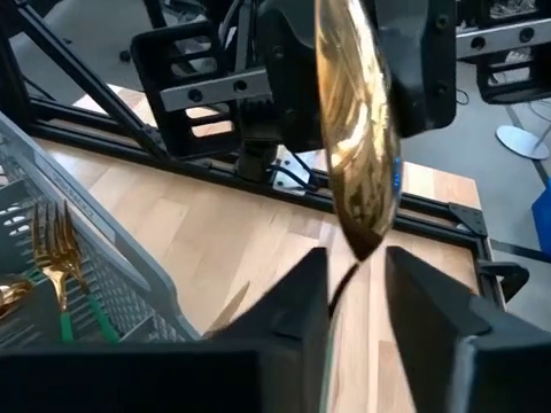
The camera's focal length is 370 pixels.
The up/down offset of the spoon at pixel (356,149) from the tool axis, in the gripper frame, is 1.4 inches up.
